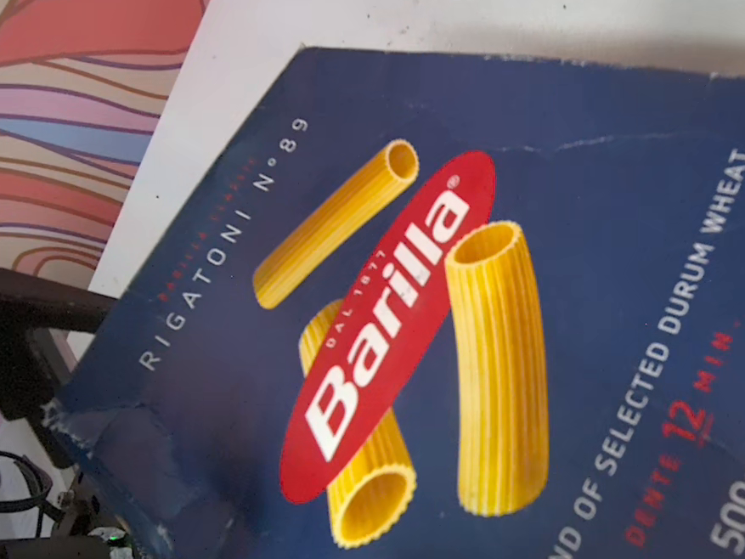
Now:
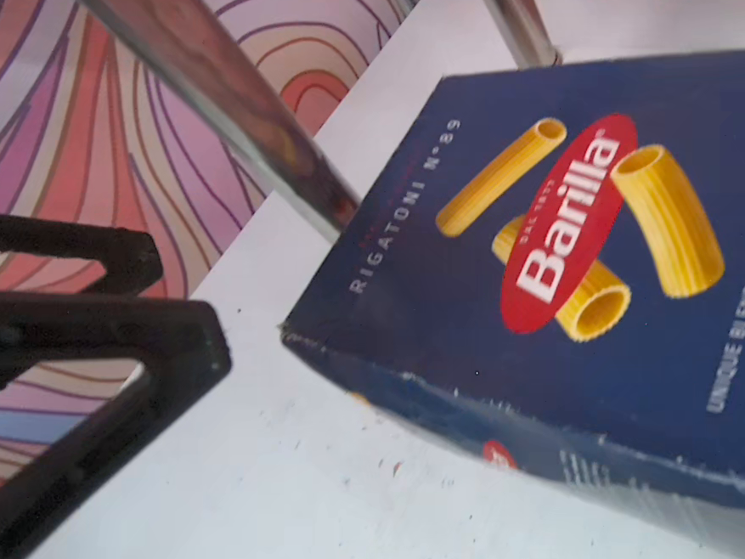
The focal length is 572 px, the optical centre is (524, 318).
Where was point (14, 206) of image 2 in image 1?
out of view
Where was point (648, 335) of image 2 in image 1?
moved
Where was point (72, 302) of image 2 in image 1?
moved
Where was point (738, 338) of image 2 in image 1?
moved
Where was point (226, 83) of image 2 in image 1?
out of view
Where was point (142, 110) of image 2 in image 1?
out of view
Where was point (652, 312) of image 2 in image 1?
moved
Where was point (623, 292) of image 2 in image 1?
moved
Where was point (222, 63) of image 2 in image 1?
out of view
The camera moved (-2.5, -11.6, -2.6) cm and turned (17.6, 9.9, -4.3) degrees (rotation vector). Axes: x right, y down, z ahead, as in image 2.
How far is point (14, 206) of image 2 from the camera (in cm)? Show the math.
Match in image 1: out of view, so can't triangulate
Estimated depth ≈ 46.0 cm
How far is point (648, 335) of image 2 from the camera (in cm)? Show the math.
Match in image 1: it moved, so can't triangulate
Estimated depth ≈ 15.7 cm
